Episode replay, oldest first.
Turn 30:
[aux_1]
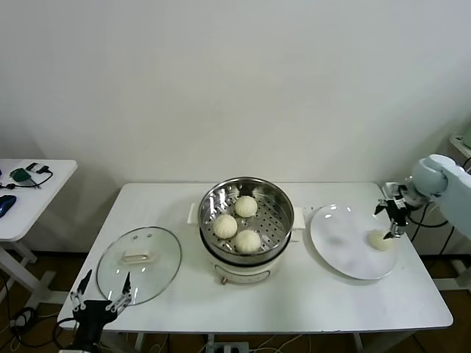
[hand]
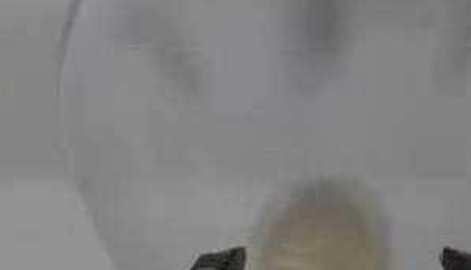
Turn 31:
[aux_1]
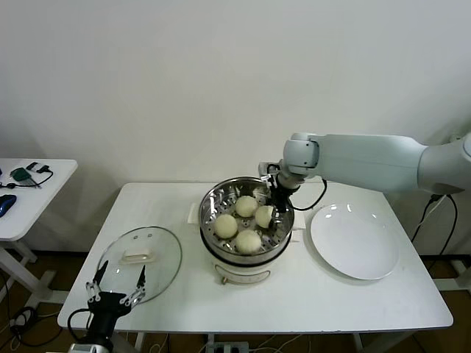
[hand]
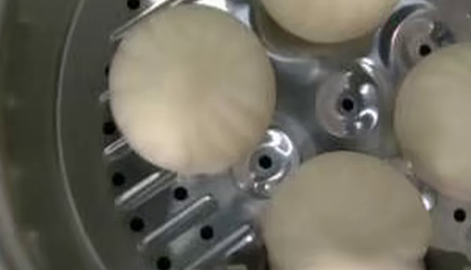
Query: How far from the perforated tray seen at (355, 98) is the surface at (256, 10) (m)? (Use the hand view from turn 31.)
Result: 0.067 m
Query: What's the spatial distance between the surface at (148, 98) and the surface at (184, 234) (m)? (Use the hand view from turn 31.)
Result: 0.080 m
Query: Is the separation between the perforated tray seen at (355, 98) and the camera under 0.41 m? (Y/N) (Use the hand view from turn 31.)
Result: Y
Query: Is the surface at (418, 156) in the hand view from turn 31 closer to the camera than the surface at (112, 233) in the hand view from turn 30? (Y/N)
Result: Y
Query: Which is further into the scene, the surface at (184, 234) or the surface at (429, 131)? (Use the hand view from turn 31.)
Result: The surface at (184, 234)
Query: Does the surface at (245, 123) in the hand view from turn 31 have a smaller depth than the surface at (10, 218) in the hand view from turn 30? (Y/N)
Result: Y
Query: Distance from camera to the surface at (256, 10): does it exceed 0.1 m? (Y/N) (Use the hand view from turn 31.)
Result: Y
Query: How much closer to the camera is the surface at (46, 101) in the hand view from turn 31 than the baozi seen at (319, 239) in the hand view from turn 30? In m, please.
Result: 0.073 m
